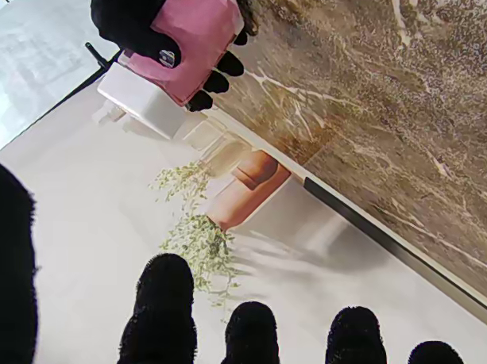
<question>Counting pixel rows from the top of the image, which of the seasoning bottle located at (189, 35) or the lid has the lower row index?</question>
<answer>the seasoning bottle</answer>
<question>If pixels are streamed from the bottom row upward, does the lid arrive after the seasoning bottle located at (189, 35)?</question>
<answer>no</answer>
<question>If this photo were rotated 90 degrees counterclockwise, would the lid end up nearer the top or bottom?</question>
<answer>bottom</answer>
